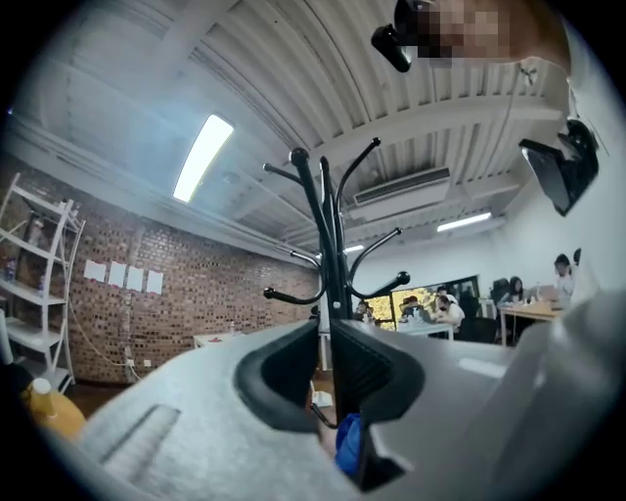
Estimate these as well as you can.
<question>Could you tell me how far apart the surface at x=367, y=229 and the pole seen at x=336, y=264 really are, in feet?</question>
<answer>About 11.1 ft apart.</answer>
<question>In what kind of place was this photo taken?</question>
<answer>An open-plan office or workshop</answer>
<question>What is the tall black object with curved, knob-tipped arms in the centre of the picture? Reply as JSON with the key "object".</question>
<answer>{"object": "coat rack"}</answer>
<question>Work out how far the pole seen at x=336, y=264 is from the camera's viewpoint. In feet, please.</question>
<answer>I'd estimate 0.8 ft.</answer>
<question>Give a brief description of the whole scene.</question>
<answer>A wide, fisheye view shows an indoor room with a ribbed white ceiling, bright strip lights and a brick wall on the left. A black coat stand rises in the middle behind the dark jaws of a gripper, with a white shelving unit at the left. In the background on the right, several people are gathered at tables.</answer>
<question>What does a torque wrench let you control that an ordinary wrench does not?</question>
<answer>It lets you control how much turning force is applied to a bolt or nut.</answer>
